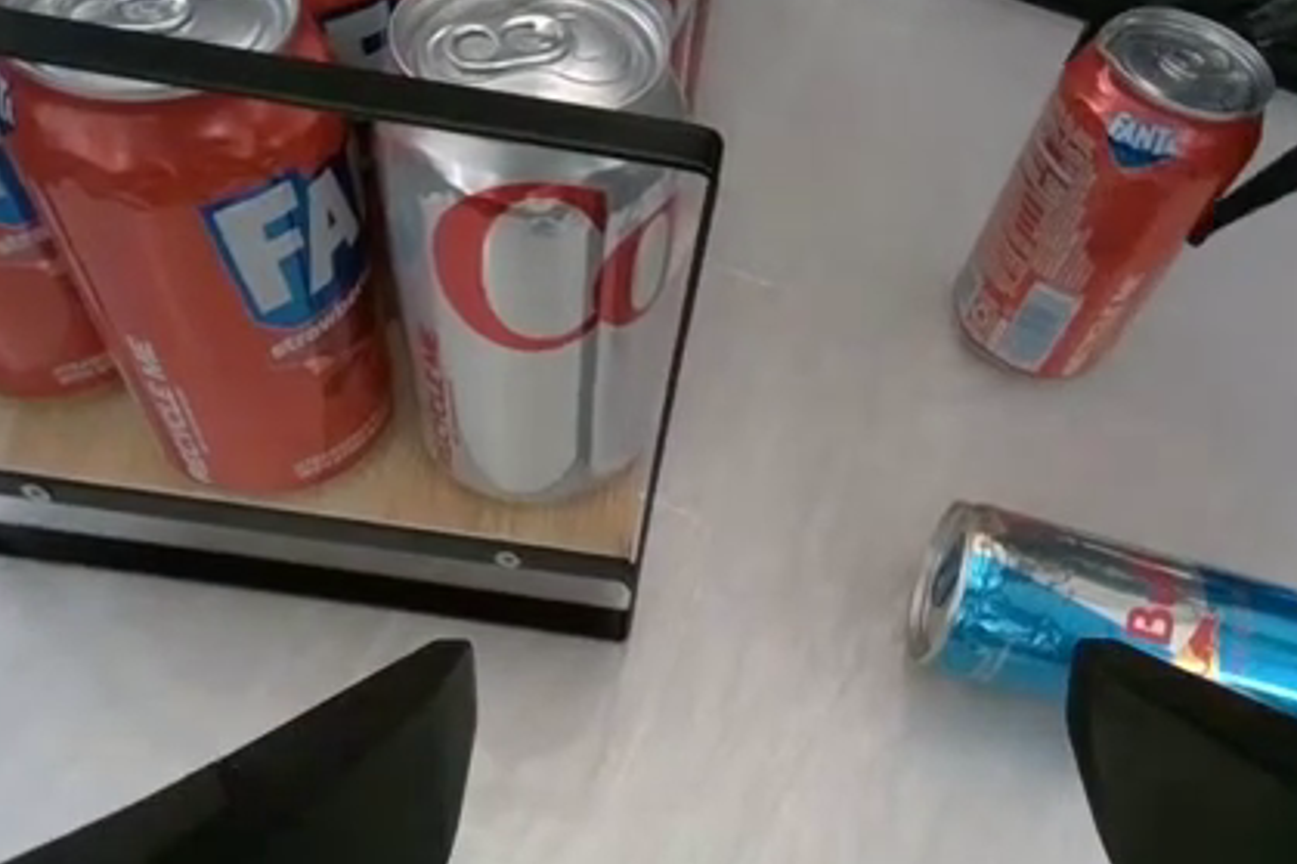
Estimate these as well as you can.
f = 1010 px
If an outpainting tool extended the scene outward past the blue can at (1029, 586), away from the silver can at (527, 227), which border would grow, right or left? right
Which direction should a lid resting on the blue can at (1029, 586) be shifted in the image to cover the silver can at (527, 227) instead, left or right? left
Taking min over x of the image's centre point and the red can at (1146, 134), which would be picked, the object or the centre? the centre
Suppose the gripper picks items starting from the bottom of the frame and working up. Which of the red can at (1146, 134) or the blue can at (1029, 586) does it pick second? the red can
